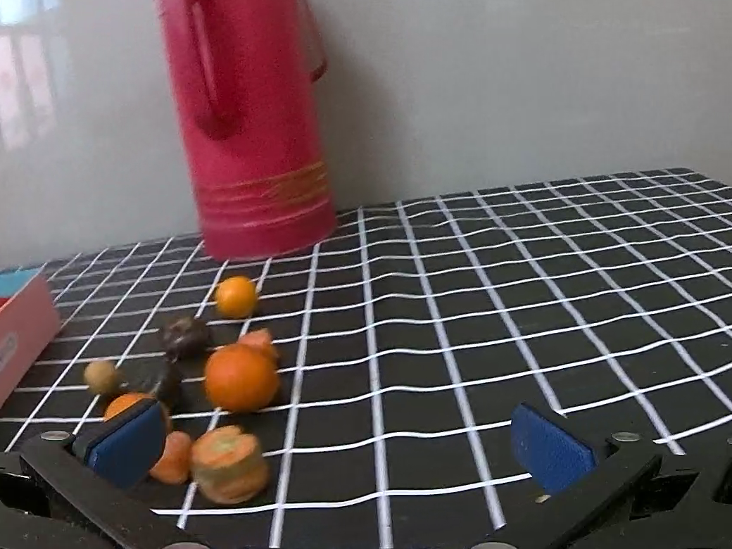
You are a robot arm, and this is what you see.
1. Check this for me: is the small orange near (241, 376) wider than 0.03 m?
yes
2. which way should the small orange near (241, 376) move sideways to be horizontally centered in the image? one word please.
right
